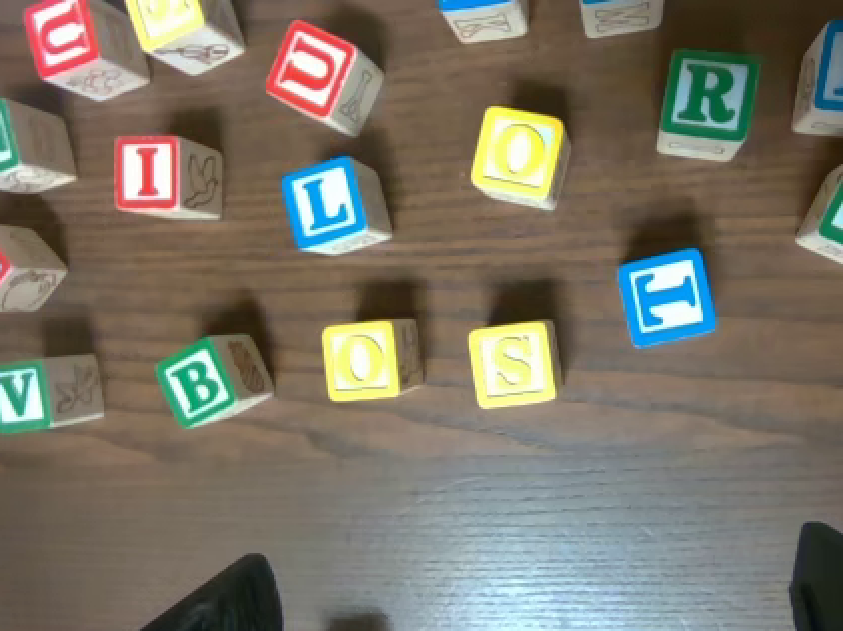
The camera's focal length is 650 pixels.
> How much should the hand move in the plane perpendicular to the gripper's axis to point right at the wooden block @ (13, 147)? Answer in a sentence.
Correction is 22 centimetres to the left and 4 centimetres up.
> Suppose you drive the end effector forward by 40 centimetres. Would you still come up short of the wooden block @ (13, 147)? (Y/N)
N
